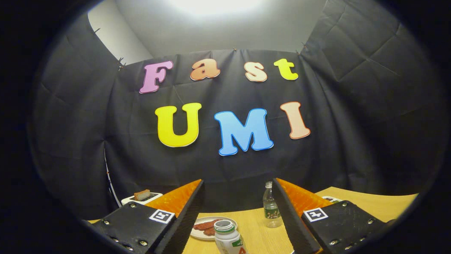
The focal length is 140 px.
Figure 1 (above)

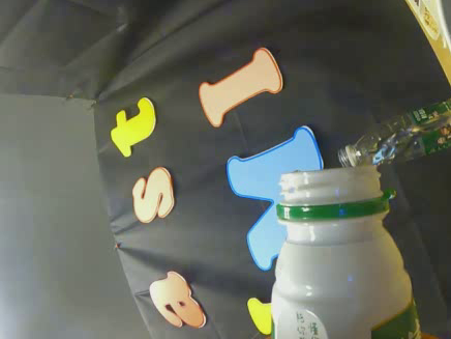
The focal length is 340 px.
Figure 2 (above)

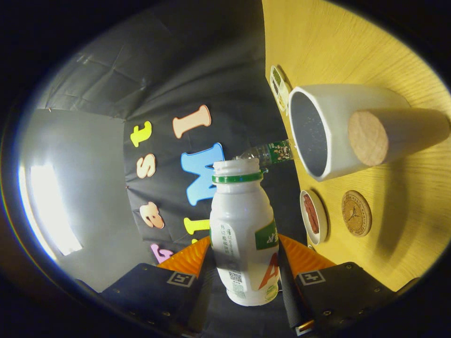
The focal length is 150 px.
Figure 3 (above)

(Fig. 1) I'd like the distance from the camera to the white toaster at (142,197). Close to 0.405 m.
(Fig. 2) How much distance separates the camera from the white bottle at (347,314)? About 0.084 m.
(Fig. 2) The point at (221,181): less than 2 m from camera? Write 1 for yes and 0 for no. 1
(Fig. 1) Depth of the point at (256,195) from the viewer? 0.686 m.
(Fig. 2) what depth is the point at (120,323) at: I'd say 1.366 m.
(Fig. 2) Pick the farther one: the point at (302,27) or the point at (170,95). The point at (170,95), it's more distant.
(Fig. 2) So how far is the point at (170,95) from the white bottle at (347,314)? Roughly 1.133 m in a straight line.
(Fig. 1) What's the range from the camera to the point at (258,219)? It's roughly 0.410 m from the lens.
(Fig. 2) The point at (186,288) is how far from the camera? I'd estimate 1.057 m.
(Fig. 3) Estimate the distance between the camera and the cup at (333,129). 0.068 m from the camera.
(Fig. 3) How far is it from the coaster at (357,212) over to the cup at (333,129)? About 0.180 m.
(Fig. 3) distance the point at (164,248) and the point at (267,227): 1.191 m or so.
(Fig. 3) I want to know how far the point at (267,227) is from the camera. About 0.096 m from the camera.
